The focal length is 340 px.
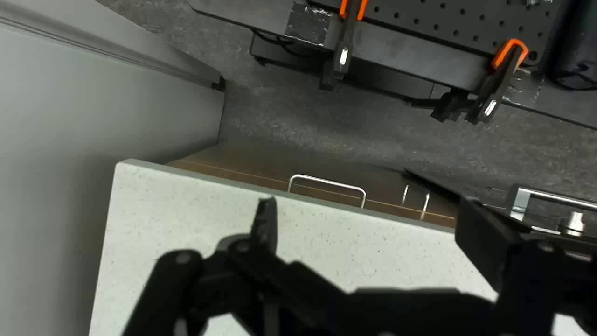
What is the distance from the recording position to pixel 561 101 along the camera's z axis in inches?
17.19

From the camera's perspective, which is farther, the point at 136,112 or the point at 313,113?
the point at 313,113

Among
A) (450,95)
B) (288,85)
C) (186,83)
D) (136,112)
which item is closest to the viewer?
(450,95)

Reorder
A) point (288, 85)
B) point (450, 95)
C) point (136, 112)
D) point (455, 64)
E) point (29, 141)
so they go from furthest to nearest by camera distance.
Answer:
point (288, 85), point (136, 112), point (450, 95), point (455, 64), point (29, 141)

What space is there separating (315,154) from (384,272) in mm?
876

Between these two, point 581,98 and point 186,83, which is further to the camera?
point 186,83

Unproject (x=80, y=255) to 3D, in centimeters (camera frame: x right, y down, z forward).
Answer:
(-29.7, 11.5, 46.2)

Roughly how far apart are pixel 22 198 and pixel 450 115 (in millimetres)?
556

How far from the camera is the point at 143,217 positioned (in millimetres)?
357

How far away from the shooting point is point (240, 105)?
4.029 feet

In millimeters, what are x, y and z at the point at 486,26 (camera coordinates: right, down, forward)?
(218, -167, 402)

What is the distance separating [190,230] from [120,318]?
129 mm

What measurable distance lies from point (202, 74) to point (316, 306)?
902 millimetres

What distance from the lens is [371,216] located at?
36.3cm

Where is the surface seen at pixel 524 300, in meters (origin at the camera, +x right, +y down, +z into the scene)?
(0.054, 0.032, 0.083)

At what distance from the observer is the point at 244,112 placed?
1231 mm

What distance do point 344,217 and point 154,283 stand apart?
279 millimetres

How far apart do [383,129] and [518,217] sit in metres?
0.63

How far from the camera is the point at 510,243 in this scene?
0.404 ft

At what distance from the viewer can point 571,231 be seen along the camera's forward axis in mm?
565

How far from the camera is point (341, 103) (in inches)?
48.18

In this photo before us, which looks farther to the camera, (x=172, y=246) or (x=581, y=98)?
(x=581, y=98)

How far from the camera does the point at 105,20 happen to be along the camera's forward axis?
1.411 ft
